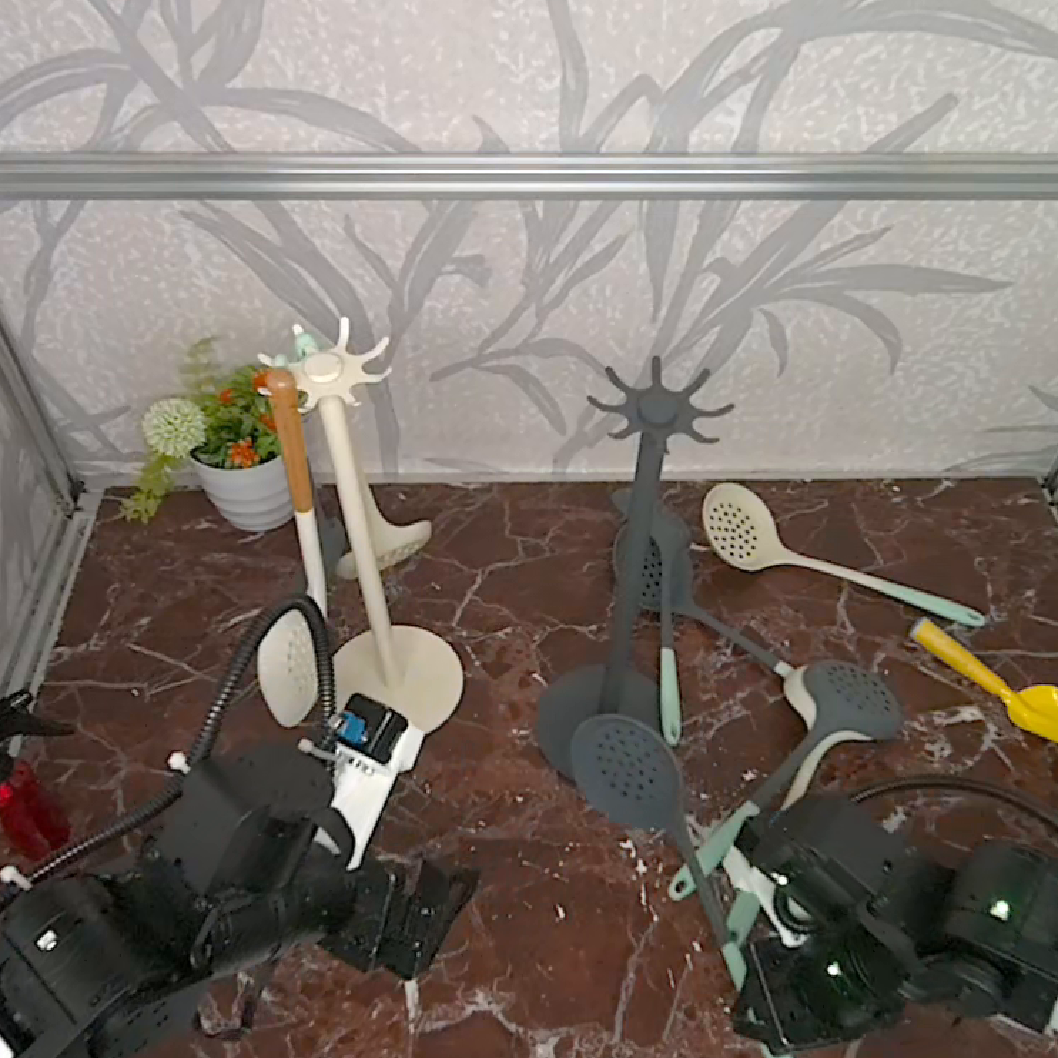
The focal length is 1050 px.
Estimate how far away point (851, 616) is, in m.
1.110
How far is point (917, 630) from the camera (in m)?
1.066
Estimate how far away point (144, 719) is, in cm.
103.3
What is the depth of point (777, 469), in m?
1.276
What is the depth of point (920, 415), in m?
1.216
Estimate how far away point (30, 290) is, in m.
1.068
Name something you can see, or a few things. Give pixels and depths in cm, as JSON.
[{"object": "grey slotted spatula mint handle", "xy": [660, 539], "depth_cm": 111.4}, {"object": "dark grey utensil rack", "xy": [658, 408], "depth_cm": 72.0}, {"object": "white pot with flowers", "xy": [216, 428], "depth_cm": 107.8}, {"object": "yellow plastic scoop", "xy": [1057, 717], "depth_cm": 101.3}, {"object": "red spray bottle", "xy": [16, 806], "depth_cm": 88.3}]
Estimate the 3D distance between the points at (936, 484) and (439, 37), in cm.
74.7
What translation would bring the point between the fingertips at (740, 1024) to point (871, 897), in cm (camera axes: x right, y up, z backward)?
3.7, 14.0, 16.5
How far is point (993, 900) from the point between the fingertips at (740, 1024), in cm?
27.1
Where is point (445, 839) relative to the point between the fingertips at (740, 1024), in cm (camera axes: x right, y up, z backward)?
-22.2, 7.6, -21.4
